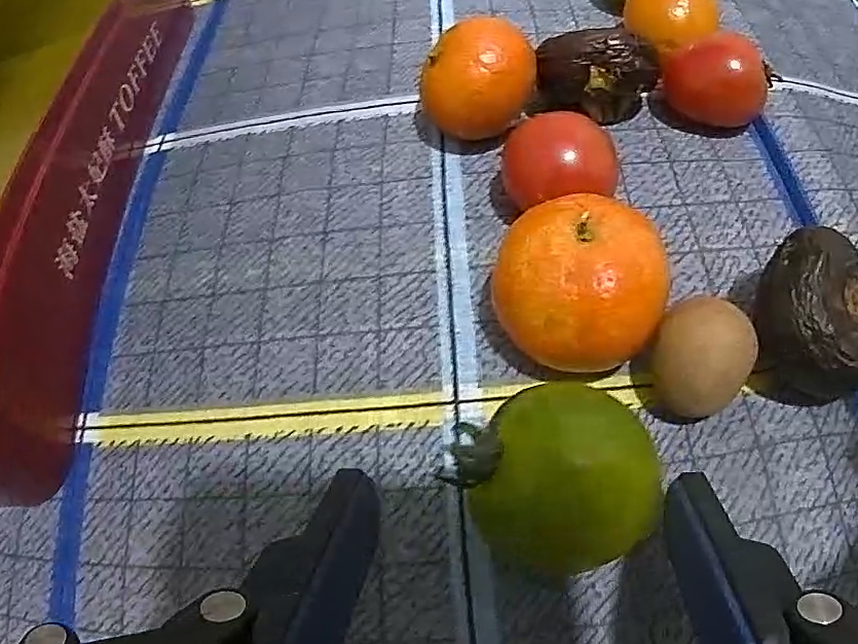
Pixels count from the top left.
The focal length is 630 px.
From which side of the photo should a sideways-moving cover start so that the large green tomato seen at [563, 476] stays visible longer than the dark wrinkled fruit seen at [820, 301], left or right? right
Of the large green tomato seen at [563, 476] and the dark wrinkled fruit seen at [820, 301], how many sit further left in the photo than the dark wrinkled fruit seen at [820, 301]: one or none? one
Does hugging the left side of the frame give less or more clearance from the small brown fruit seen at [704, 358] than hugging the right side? more
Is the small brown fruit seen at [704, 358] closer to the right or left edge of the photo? right
